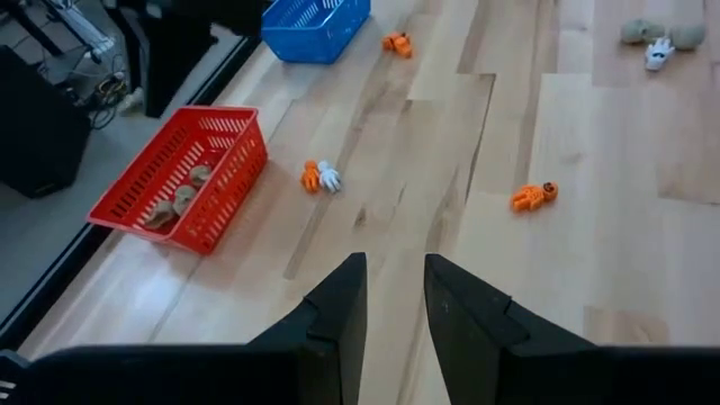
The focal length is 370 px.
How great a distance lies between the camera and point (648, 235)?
245mm

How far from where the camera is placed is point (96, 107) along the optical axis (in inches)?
98.50

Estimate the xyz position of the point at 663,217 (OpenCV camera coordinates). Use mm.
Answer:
(207, 8, 249)

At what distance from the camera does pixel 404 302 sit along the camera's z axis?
26.3cm

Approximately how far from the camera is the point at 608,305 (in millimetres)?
227

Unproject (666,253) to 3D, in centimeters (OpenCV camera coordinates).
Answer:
(19.8, 3.1, 23.5)

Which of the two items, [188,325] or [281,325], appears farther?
[188,325]

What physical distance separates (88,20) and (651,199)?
3992 millimetres

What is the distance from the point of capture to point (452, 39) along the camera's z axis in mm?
434

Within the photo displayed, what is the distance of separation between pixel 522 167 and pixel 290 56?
33.9 centimetres

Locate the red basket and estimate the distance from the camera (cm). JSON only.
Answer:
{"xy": [185, 179], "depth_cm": 40.3}

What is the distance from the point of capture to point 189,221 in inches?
11.80

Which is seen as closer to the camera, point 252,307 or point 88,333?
point 252,307

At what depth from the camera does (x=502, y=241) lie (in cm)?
27.0

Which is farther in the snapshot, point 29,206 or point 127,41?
point 29,206

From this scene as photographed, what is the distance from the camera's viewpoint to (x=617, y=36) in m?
0.363

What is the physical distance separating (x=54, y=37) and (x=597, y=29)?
4.178m

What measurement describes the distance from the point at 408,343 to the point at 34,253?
7.375 ft
